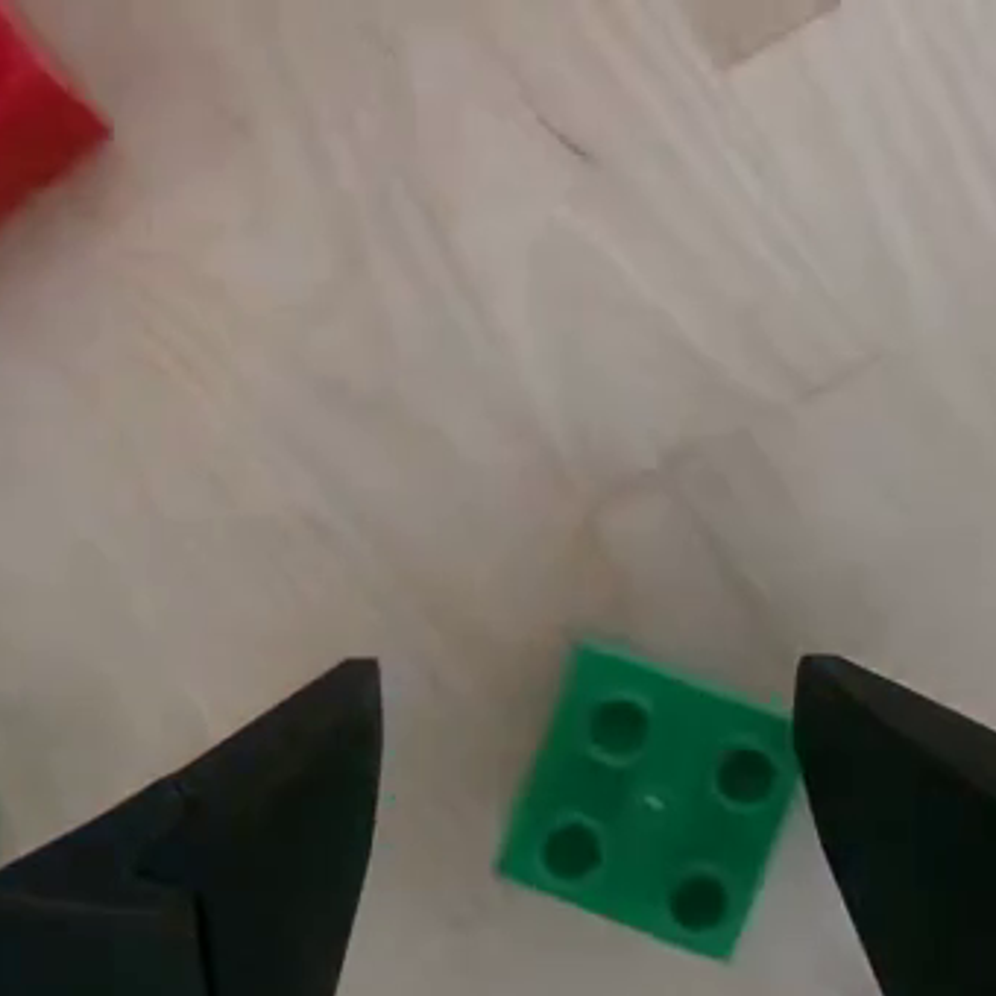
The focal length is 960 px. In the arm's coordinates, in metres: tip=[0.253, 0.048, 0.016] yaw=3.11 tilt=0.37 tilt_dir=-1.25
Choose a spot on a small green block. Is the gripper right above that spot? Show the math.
Small green block: at (657, 798)
Going straight down, the gripper lands at: (590, 681)
Gap right in the picture: about 0.008 m
Gap up in the picture: about -0.014 m
Picture right, in the arm's axes = (cos(yaw), sin(yaw)) = (cos(3.11), sin(3.11)) = (-1.000, 0.032)
Picture up, in the arm's axes = (-sin(yaw), cos(yaw)) = (-0.032, -1.000)
Move = gap right * picture right + gap up * picture up = 0.008 * (-1.000, 0.032) + (-0.014) * (-0.032, -1.000) = (-0.008, 0.014) m
New position = tip + move = (0.253, 0.048) + (-0.008, 0.014) = (0.245, 0.062) m
Length of the move = sqrt((-0.008)^2 + 0.014^2) = 0.016 m
Lined up (within 0.02 m)? 0.016 < 0.02, so yes
